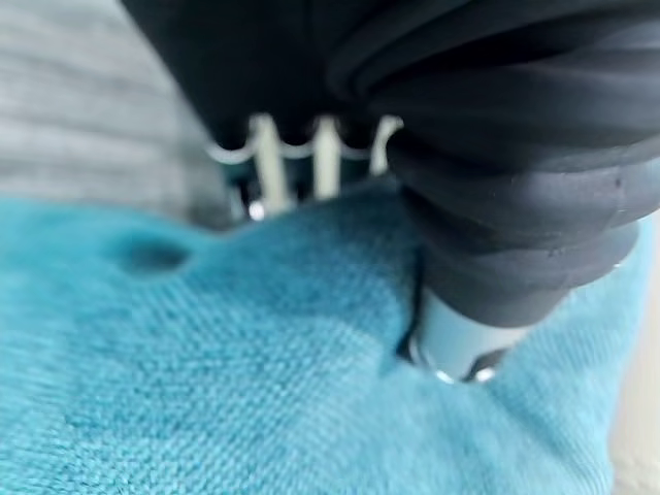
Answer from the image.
Operator: Looking at this photo, is the surface at x=167, y=155 farther from the camera than the surface at x=465, y=174? Format: JSON
Robot: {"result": true}
Operator: Where along the depth axis is the surface at x=224, y=119, counting from the camera? Report lengths in millimetres. Format: JSON
Robot: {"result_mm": 113}
Operator: How far is the surface at x=140, y=187 beyond the surface at x=638, y=94 as seen from the camera? Report lengths in millimetres. Format: JSON
Robot: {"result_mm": 302}
Operator: How far does the camera sit from the surface at x=436, y=177? Report lengths in millimetres. Format: JSON
Robot: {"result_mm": 66}
Operator: Is it more than 90 mm from the camera to the surface at x=557, y=277? Format: JSON
Robot: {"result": false}
